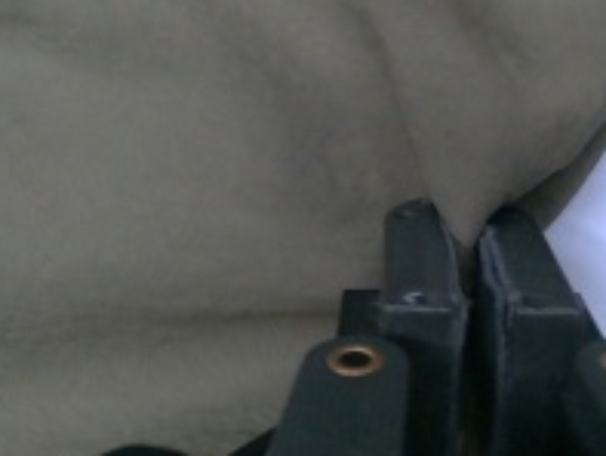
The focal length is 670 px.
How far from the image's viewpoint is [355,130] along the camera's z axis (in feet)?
0.395

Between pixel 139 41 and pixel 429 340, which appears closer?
pixel 429 340

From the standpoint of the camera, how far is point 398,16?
11.9 cm

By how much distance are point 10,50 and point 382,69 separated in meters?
0.093

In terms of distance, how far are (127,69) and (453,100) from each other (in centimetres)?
7.6

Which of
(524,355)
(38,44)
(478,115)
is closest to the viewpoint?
(524,355)

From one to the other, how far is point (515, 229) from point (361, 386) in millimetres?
38

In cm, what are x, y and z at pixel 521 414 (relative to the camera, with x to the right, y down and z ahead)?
(2.6, 2.2, 7.7)

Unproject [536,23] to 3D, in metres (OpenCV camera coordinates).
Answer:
(0.041, -0.035, 0.110)

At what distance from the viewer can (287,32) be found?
132 mm

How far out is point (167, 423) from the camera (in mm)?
114

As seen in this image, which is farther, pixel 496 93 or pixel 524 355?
pixel 496 93

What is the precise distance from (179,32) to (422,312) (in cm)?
9.5

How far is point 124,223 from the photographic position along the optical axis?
0.127 metres

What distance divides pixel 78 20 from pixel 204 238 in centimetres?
7.2

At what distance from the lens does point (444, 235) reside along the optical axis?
0.308ft

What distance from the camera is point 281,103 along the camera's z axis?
0.129 m

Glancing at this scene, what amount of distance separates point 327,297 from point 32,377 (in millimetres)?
55

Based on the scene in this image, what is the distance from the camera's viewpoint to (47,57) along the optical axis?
0.518ft

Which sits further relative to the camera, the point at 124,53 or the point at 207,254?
the point at 124,53

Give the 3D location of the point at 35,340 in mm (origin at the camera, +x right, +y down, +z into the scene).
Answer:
(-48, 20, 128)

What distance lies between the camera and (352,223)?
12.1 centimetres

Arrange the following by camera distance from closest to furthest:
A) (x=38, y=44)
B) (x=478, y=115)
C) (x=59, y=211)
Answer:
(x=478, y=115) < (x=59, y=211) < (x=38, y=44)
